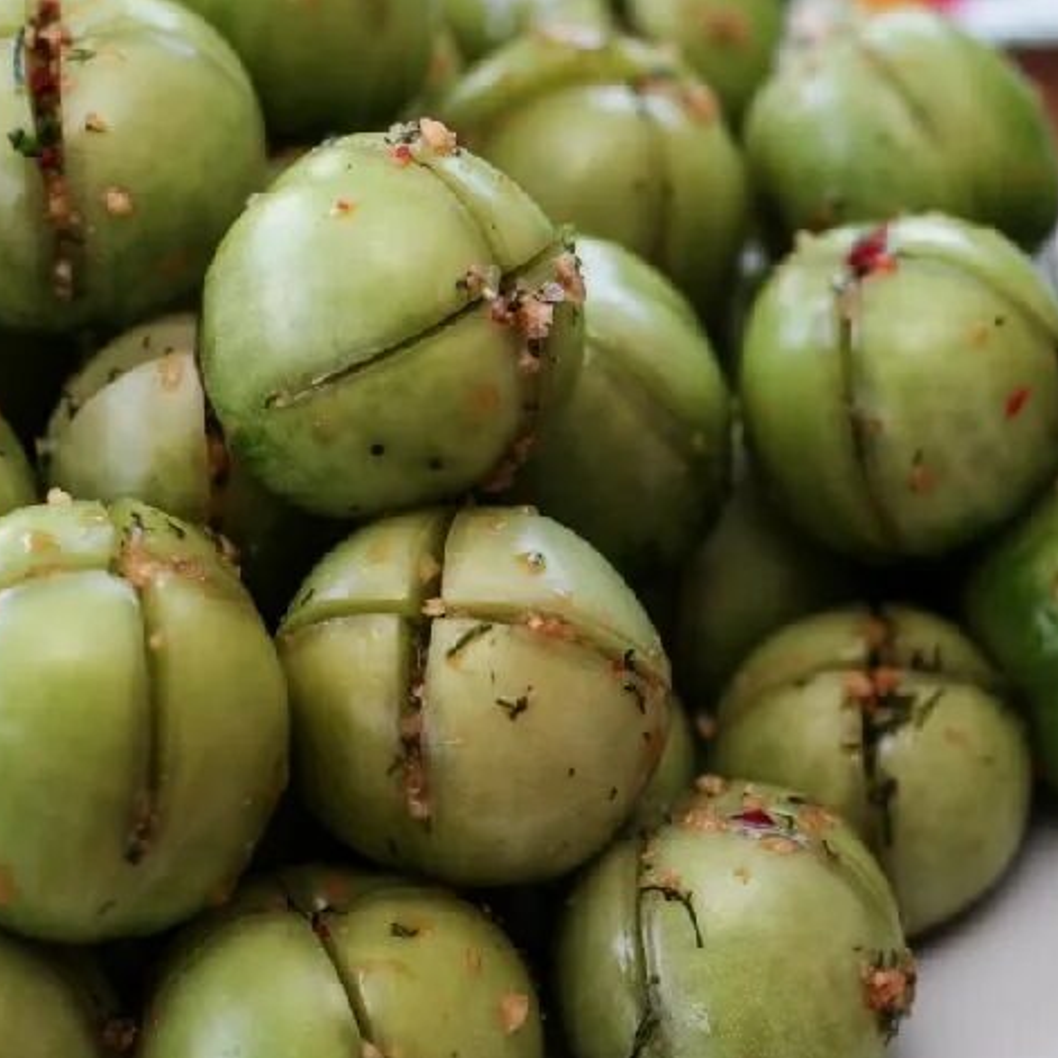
the spot at pixel (212,982) distance to camera: 502mm
the green tomato at (84,722) depth estimate: 484mm
measured depth of the spot at pixel (542,621): 509mm
the spot at pixel (430,531) to the green tomato at (84,722) straight line: 54mm
Euclidean the spot at pixel (542,621)–the spot at pixel (378,987): 48mm
the spot at pixel (430,531) depth from viewpoint: 518mm
the spot at pixel (378,987) depth: 501mm
